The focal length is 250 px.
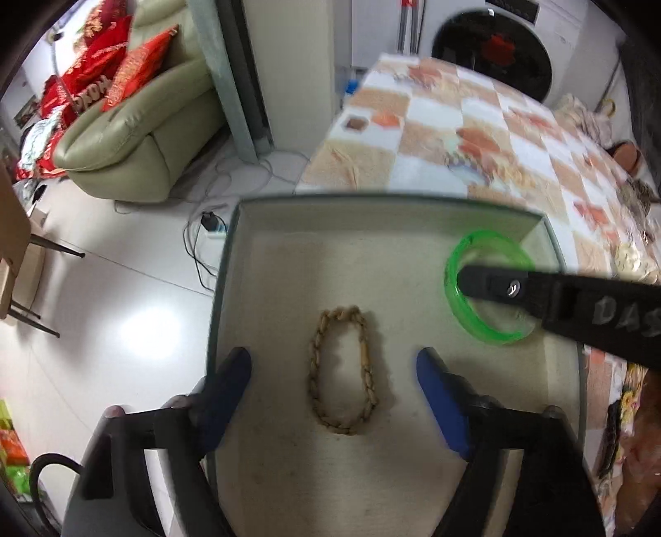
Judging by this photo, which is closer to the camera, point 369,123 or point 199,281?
point 369,123

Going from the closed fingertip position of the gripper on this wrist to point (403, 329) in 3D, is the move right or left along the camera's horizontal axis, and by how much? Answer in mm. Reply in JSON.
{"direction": "right", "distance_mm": 39}

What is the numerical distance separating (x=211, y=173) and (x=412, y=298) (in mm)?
1103

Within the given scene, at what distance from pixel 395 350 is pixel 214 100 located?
1.034m

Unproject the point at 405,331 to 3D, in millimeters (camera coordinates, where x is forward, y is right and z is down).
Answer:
(137, 40, 27)

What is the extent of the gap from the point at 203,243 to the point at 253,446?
85.5 centimetres

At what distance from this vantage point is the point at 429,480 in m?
0.103

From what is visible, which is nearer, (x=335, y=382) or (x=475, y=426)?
(x=475, y=426)

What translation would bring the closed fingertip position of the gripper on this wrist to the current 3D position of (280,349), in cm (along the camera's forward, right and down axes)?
(0.5, -2.9, 0.2)

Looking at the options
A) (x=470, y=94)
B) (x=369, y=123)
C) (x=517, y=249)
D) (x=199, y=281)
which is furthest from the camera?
(x=199, y=281)

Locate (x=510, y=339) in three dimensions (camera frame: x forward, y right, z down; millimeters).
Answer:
(125, 107, 35)

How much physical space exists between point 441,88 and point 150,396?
3.513 ft

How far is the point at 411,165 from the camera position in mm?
192

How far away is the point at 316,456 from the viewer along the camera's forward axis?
0.112 meters

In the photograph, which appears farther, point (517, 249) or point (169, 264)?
point (169, 264)

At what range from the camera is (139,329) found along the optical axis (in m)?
0.710

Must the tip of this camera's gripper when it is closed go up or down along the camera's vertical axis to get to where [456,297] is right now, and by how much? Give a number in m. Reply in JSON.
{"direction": "up", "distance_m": 0.026}

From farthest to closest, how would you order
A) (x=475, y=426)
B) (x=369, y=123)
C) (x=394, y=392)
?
(x=369, y=123), (x=394, y=392), (x=475, y=426)

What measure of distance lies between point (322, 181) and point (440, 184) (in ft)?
0.317

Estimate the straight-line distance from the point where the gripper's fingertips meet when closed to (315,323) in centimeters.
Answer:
1.8

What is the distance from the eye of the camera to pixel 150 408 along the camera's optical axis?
616 mm

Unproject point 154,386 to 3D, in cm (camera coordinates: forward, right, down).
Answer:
(64.3, -59.7, 34.8)

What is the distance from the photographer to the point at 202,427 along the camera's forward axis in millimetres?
65

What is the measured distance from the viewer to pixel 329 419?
0.381 ft

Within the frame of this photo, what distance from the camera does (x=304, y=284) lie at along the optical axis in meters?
0.149

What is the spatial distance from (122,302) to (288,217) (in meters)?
1.005

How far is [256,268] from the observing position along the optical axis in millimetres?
154
